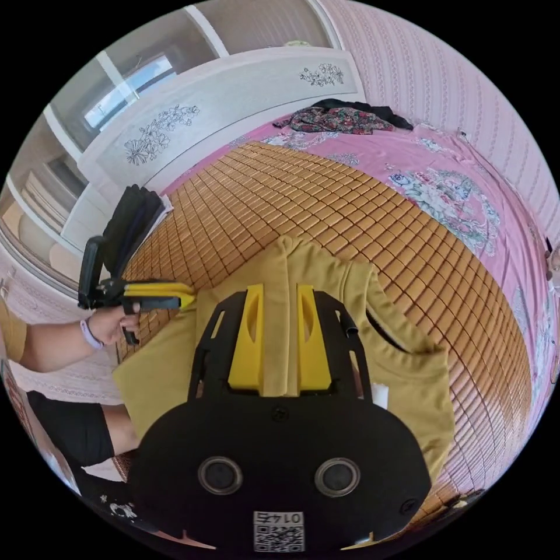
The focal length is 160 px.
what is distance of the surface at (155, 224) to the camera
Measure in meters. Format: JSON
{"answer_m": 0.472}
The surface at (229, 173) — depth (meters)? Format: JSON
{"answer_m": 0.491}
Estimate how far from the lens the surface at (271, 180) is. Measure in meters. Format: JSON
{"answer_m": 0.392}
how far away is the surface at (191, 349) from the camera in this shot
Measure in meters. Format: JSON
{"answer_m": 0.256}
